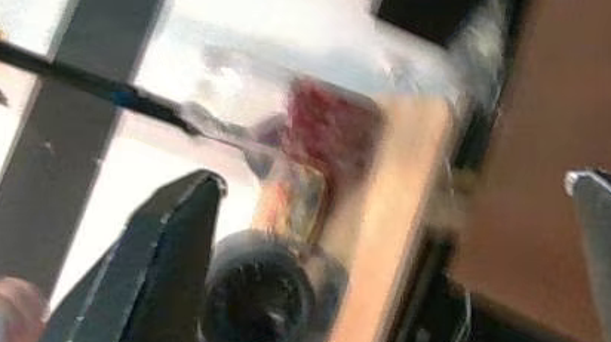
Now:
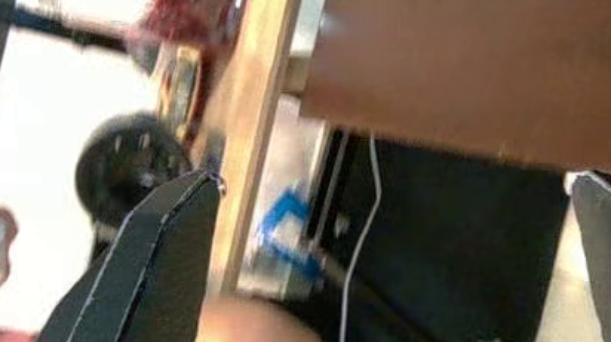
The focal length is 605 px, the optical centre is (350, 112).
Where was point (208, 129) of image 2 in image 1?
[326, 255]
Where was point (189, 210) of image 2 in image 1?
on the gripper
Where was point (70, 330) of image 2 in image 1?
on the gripper
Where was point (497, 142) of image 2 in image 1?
out of view
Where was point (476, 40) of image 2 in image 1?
out of view
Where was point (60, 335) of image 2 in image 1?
on the gripper
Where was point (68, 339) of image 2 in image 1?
on the gripper
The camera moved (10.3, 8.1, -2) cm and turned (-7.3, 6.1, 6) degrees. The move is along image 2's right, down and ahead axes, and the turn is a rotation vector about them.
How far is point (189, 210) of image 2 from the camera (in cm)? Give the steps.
Match in image 1: it moves with the camera, so can't triangulate
Estimated depth ≈ 9.1 cm
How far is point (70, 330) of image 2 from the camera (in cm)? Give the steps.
Match in image 1: it moves with the camera, so can't triangulate
Estimated depth ≈ 6.8 cm
